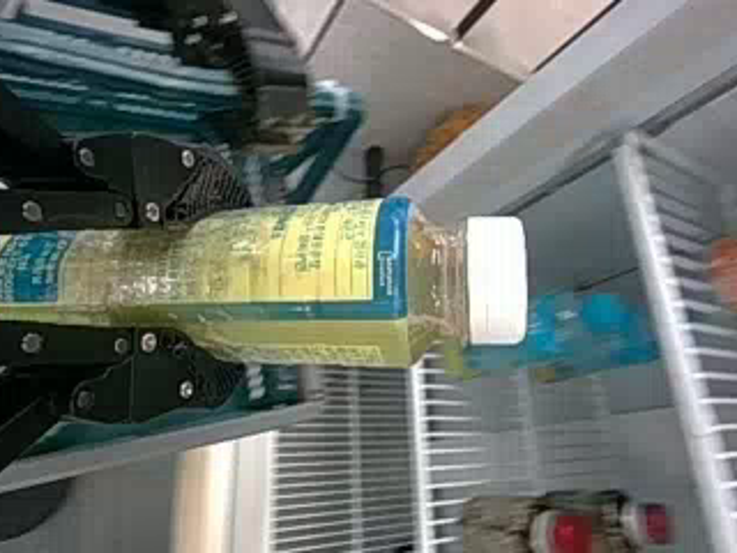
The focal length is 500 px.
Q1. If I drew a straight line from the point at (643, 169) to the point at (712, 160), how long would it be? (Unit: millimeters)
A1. 120

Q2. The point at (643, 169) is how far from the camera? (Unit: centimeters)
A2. 37.2

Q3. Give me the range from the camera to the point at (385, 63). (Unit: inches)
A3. 51.3

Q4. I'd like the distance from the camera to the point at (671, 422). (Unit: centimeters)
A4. 62.3

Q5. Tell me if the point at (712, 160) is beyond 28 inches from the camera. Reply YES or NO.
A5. NO

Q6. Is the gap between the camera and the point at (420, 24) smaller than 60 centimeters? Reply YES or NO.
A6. NO

